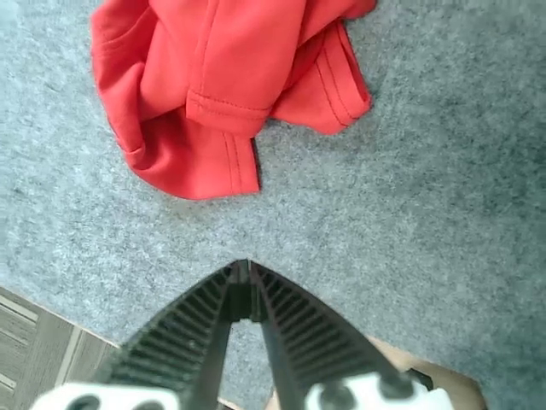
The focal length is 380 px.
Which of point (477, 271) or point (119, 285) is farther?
point (119, 285)

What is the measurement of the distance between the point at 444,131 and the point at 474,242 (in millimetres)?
69

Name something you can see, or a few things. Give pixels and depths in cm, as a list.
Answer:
- crumpled red shirt (214, 77): 20.1 cm

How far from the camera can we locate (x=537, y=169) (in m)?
0.224

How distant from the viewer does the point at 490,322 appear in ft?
0.770

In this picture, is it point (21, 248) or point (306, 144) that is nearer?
point (306, 144)

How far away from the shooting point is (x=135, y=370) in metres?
0.084

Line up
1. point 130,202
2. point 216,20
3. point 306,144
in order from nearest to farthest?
point 216,20 → point 306,144 → point 130,202

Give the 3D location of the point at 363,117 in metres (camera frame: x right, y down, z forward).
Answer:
(0.057, -0.054, 0.238)

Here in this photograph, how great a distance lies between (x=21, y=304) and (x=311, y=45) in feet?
3.963

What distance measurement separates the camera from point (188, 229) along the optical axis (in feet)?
0.883

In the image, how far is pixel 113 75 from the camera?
0.212 metres

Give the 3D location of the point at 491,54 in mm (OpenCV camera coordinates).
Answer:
(126, -87, 221)

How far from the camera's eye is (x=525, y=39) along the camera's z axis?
8.52 inches

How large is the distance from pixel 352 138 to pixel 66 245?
0.724ft

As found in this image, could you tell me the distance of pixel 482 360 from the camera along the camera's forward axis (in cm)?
23.5

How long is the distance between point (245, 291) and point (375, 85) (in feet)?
0.548

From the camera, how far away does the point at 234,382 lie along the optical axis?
10.90 inches
